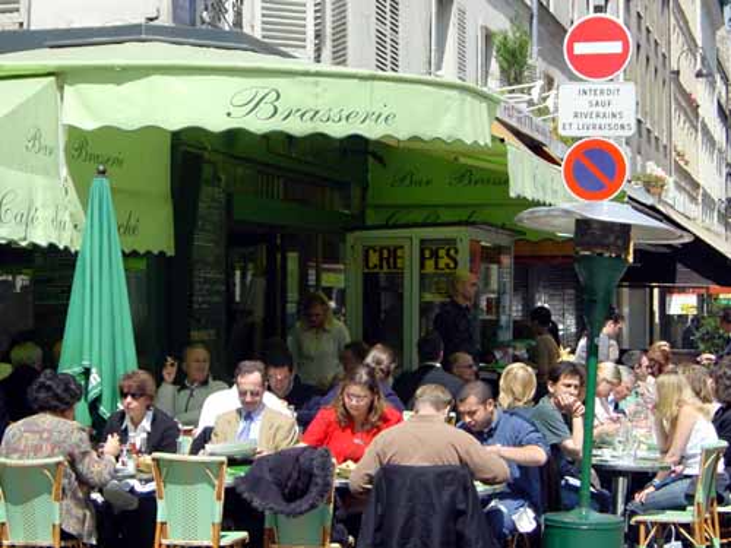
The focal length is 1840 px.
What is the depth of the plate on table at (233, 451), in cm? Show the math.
Opposite edges: (204, 450), (256, 451)
Real size ≈ 31.5 cm
Size in pixels = sqrt((256 - 204)^2 + (451 - 450)^2) = 52 px
Distance from the camera = focal length * real size / size in pixels = 1840 * 31.5 / 52 = 1114.6 cm
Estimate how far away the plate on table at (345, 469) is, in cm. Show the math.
Opposite edges: (335, 466), (356, 466)
Real size ≈ 12.4 cm
Size in pixels = 356 - 335 = 21 px
Distance from the camera = focal length * real size / size in pixels = 1840 * 12.4 / 21 = 1086.5 cm
